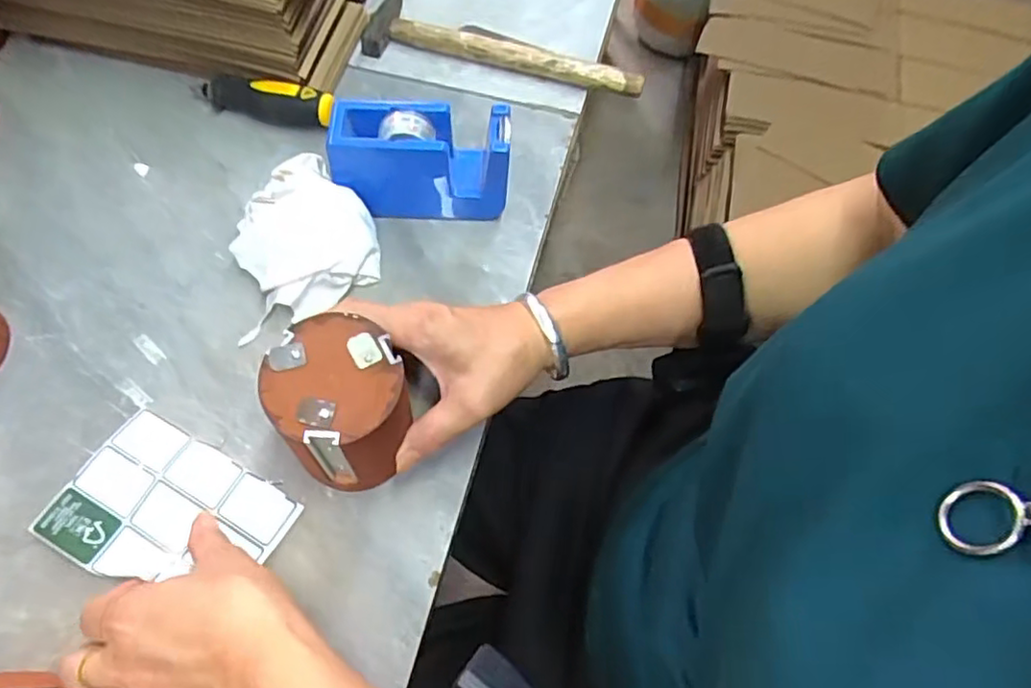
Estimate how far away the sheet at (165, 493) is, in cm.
42.1
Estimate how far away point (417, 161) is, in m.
0.47
